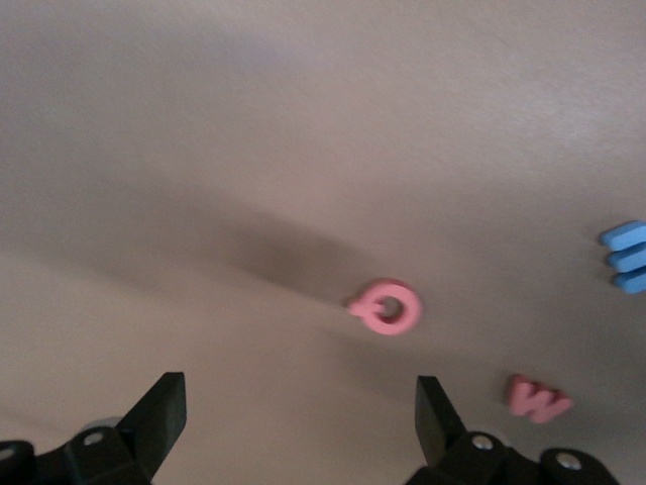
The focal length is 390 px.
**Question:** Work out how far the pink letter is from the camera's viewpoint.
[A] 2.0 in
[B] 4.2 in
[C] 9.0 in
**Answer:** [C] 9.0 in

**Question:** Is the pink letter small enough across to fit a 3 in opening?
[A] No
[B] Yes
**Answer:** [B] Yes

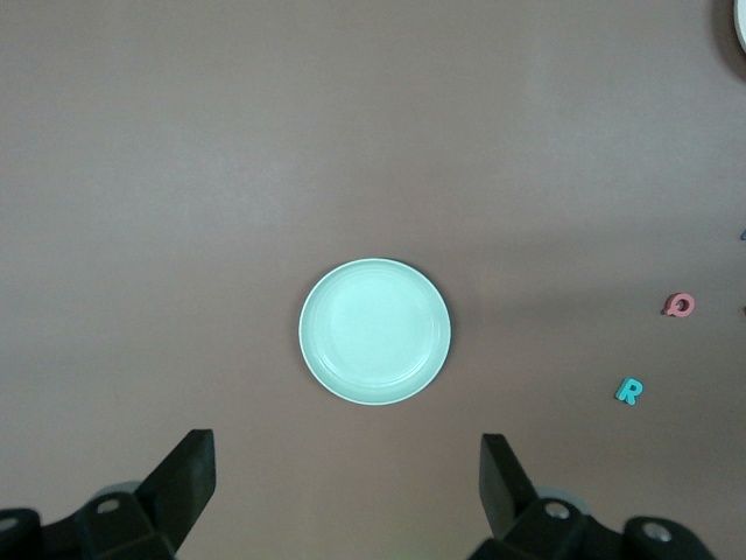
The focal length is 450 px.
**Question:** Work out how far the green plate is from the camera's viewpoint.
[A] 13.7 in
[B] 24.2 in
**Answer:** [B] 24.2 in

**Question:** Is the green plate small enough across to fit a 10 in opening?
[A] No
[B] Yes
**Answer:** [B] Yes

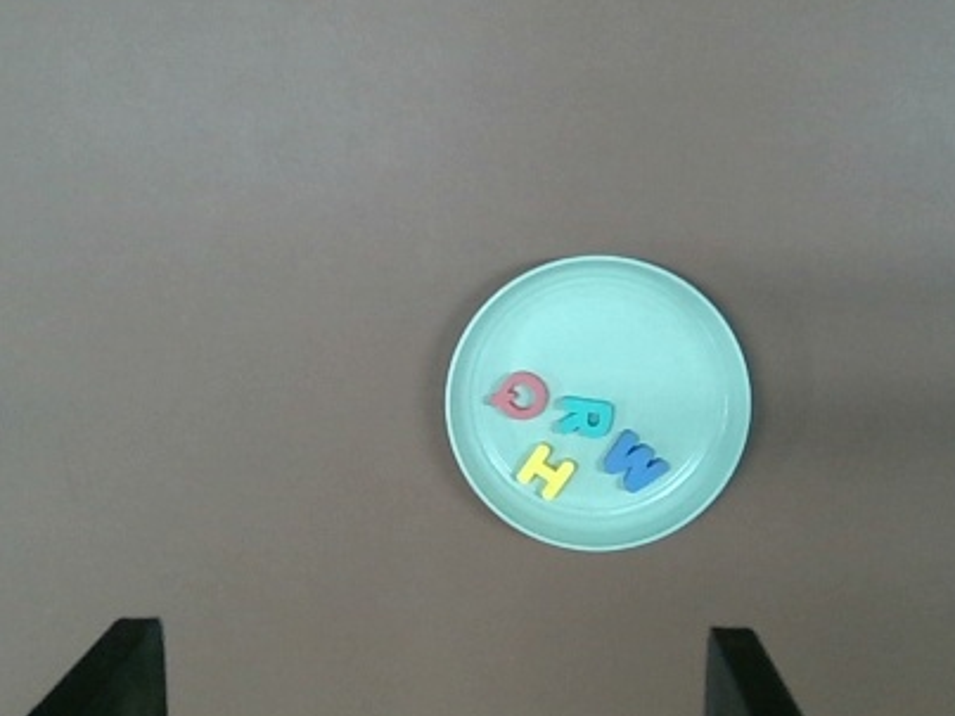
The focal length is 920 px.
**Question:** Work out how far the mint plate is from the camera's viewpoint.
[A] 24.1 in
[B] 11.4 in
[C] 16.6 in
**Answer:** [A] 24.1 in

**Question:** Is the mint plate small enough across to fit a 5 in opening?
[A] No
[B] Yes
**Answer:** [A] No

